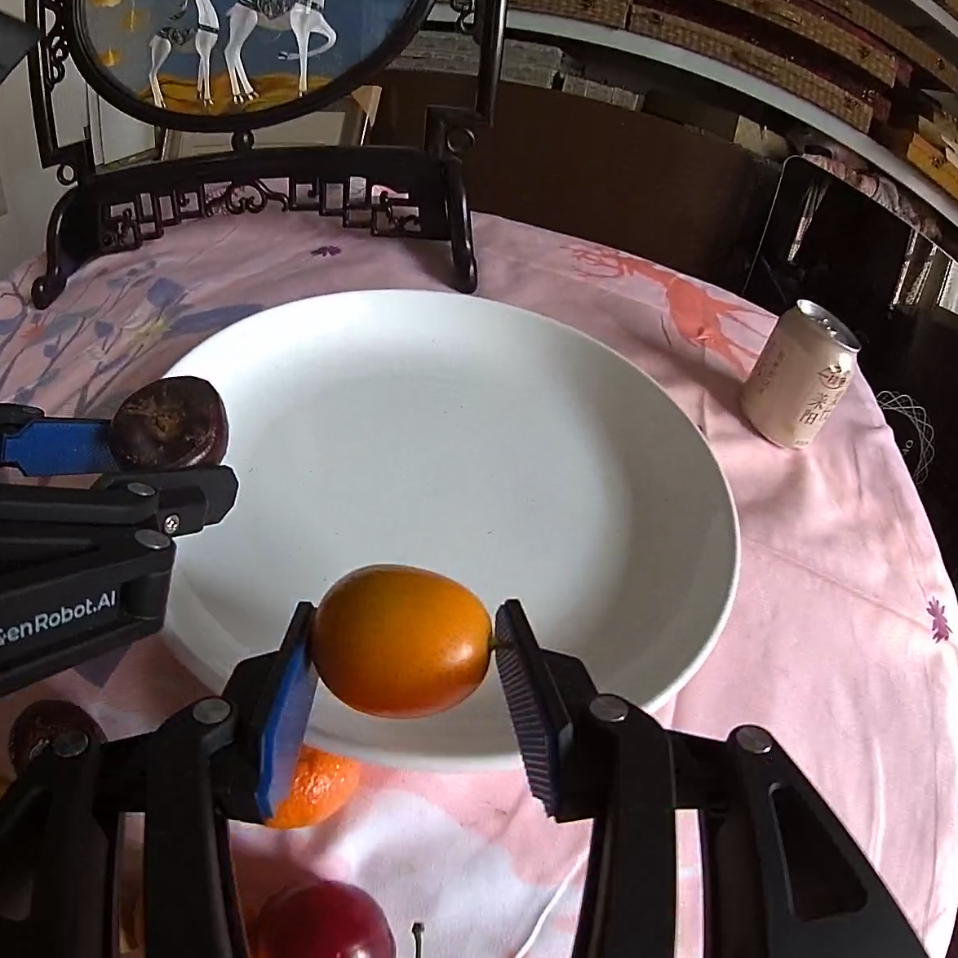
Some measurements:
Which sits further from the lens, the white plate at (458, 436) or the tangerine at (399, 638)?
The white plate.
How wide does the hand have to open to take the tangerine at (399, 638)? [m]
0.038m.
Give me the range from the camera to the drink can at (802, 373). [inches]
9.2in.
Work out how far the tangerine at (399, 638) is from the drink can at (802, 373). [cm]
29.7cm.
